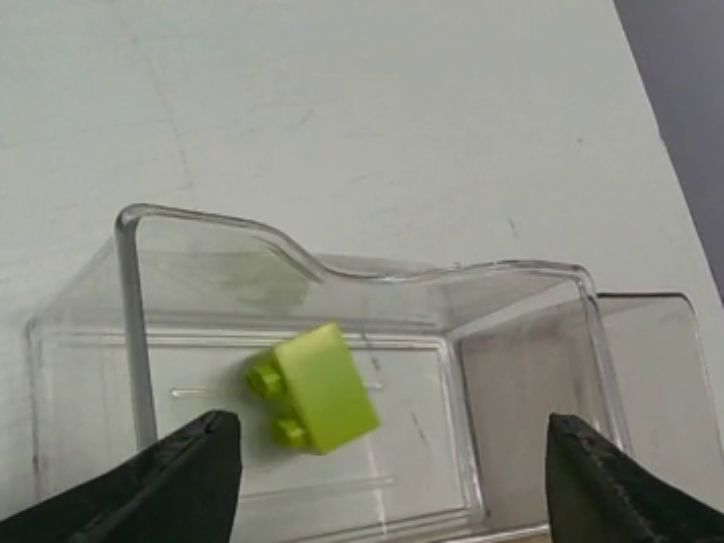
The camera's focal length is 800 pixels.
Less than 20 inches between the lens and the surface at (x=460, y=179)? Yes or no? Yes
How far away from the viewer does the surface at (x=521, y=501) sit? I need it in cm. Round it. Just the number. 27
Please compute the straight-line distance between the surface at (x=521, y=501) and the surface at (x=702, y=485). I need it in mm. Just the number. 87
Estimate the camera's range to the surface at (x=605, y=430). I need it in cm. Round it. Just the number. 25
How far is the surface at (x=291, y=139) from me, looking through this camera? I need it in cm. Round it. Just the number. 28
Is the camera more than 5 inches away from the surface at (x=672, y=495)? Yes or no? No
